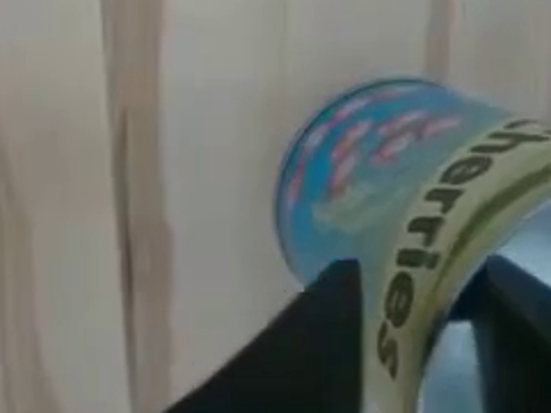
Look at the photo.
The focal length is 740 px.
the spot at pixel x=316, y=115 to the spot at pixel x=37, y=345 straight line (centimeters) = 10
sensor-to-spot at pixel x=536, y=174 distance (centimeters) = 11
the spot at pixel x=259, y=195 observed depth (centimeters) = 21
distance camera to the spot at pixel x=99, y=256 (centimeters) = 21
real distance the spot at pixel x=506, y=60 to the spot at pixel x=536, y=174 (centimeters) = 13
Distance (the spot at pixel x=99, y=256, the spot at pixel x=19, y=343) (centimeters) = 3
